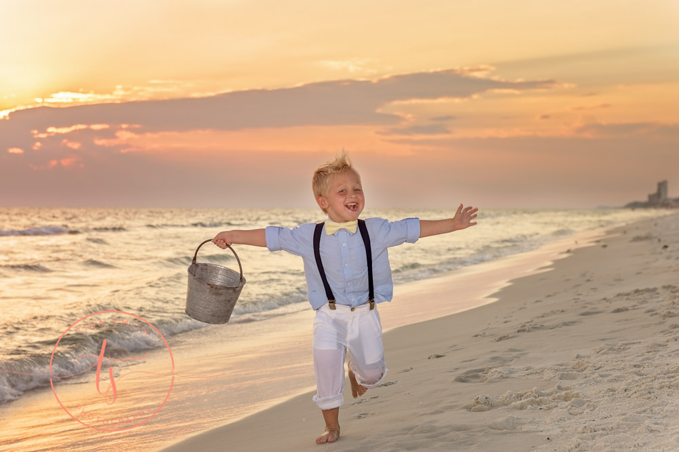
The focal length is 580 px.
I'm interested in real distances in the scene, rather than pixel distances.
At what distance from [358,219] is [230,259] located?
17.4m

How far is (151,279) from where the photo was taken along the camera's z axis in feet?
45.8

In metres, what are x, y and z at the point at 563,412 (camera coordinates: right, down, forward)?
(1.27, 1.06, 3.29)

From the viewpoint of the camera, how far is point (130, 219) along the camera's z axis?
60719 millimetres

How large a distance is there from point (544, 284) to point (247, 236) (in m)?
8.54

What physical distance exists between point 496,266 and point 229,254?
9584mm

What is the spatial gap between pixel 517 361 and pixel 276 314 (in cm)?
632

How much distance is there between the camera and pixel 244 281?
4.24 m

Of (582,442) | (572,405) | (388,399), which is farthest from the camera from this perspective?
(388,399)

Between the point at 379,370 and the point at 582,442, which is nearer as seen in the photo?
the point at 582,442

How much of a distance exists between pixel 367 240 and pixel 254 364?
344cm

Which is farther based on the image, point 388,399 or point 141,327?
point 141,327

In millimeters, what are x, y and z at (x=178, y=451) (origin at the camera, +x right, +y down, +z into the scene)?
(-1129, 1588, 4094)

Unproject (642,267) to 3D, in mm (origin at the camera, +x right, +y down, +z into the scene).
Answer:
(5509, 759, 10578)

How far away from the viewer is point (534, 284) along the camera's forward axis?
1111cm

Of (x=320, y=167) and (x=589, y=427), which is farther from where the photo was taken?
(x=320, y=167)

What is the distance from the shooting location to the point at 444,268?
17531 millimetres

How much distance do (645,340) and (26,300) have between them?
1045 cm

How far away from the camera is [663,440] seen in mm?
2738

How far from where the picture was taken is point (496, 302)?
9.58m

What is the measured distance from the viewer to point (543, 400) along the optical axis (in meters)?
3.53

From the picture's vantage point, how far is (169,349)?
764 centimetres

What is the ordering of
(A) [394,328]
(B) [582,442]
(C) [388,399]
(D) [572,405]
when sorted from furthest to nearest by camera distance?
(A) [394,328]
(C) [388,399]
(D) [572,405]
(B) [582,442]
